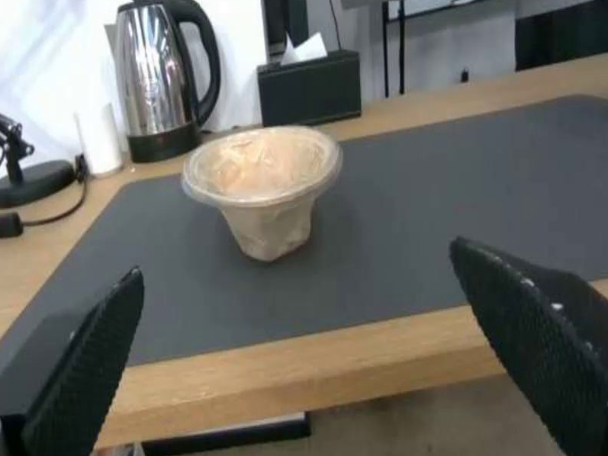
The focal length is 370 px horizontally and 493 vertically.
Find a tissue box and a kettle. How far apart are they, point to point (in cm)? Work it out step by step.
Tissue box: pixel (313, 91), depth ≈ 72.7 cm
Kettle: pixel (165, 114), depth ≈ 71.1 cm
Difference across the image ≈ 28.9 cm
Depth difference = 72.7 - 71.1 = 1.6 cm
Distance = √(difference across the image² + depth difference²) = √(28.9² + 1.6²) = 28.9 cm
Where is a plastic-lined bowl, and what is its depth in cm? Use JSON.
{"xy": [265, 175], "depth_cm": 43.4}
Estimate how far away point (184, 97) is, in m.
0.739
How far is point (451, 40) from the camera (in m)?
2.874
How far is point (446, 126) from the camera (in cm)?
58.6
